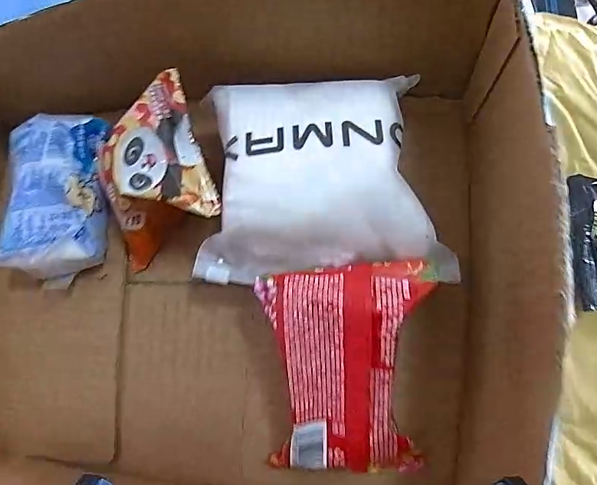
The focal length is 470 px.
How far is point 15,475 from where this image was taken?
21.5cm

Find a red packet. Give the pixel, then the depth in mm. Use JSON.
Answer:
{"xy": [342, 365], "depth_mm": 200}

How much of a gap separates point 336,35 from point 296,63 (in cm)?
3.3

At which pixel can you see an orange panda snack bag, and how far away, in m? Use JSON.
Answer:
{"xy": [159, 158], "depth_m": 0.223}

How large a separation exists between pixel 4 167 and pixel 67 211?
4.31 inches

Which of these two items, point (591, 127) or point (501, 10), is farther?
point (591, 127)

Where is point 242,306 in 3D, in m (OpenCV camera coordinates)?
(-0.031, 0.035, 0.258)

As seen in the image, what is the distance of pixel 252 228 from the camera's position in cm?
21.3

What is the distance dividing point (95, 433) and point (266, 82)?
0.231 m

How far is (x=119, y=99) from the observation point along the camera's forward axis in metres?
0.281

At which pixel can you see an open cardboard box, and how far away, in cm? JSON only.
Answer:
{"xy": [503, 258], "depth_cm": 18.9}

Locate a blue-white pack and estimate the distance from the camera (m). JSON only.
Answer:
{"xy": [51, 204], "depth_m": 0.243}

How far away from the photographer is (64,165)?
24.6cm

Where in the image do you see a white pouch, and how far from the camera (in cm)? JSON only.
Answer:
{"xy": [319, 174], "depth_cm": 20.5}

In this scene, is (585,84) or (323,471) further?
(585,84)

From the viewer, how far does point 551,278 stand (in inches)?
5.70

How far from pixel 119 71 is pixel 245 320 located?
0.165 metres

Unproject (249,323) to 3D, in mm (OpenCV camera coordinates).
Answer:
(-27, 44, 255)

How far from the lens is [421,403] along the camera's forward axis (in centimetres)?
23.1

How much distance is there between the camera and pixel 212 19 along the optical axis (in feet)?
0.704

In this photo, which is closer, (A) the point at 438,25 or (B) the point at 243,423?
(A) the point at 438,25

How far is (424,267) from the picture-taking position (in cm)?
20.8
